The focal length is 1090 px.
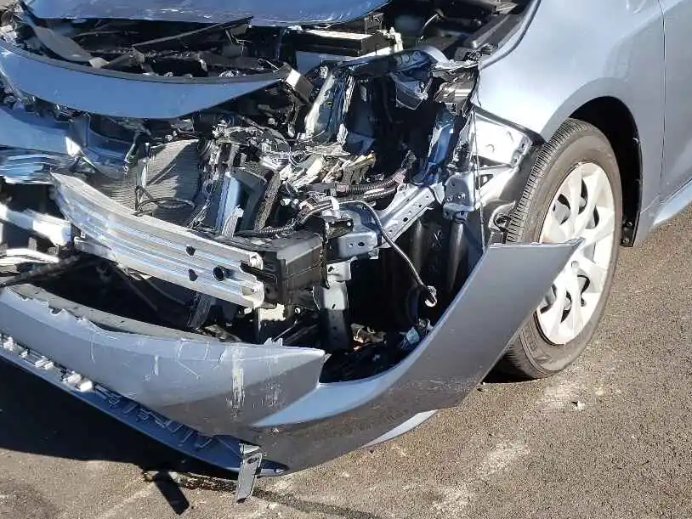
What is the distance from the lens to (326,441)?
2.88 metres

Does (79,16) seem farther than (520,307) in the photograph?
Yes

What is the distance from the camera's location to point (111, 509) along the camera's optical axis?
312cm

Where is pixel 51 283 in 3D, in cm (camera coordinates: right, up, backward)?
(-97, -8, -358)

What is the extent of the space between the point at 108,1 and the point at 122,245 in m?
1.13

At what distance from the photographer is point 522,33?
126 inches

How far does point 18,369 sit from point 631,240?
2.27 m

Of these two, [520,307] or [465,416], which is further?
[465,416]

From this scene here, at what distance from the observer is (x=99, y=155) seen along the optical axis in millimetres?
3331

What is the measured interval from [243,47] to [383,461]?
4.45 feet

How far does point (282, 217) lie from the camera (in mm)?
3032

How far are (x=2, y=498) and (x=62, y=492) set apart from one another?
175 mm

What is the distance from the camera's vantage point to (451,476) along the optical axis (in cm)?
320

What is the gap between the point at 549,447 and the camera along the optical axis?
3316mm

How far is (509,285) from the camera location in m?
2.83

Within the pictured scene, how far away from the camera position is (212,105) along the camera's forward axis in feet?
10.1

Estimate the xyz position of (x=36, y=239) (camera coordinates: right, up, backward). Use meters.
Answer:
(-1.04, 0.07, -3.66)

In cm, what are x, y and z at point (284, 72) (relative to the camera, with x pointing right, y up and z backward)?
(-18, 53, -308)

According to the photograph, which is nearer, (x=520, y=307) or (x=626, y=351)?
(x=520, y=307)

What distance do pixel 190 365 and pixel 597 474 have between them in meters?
1.23

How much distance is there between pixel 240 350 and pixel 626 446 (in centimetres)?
128
